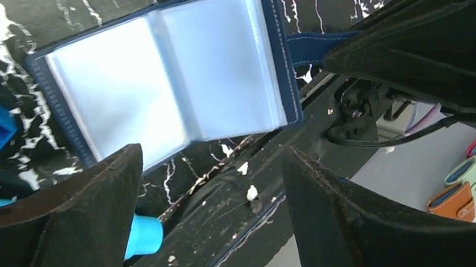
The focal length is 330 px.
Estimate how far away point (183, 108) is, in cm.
22.8
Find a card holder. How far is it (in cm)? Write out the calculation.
Pixel: (193, 68)
Edges: (56, 117), (286, 44)
Apparent span = √((286 - 56)² + (117 - 44)²) = 241 px
Actual span ≈ 14.5 cm
Depth = focal length · actual span / apparent span = 330 · 14.5 / 241 = 19.9 cm
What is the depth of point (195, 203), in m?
0.274
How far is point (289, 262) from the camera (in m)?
0.360
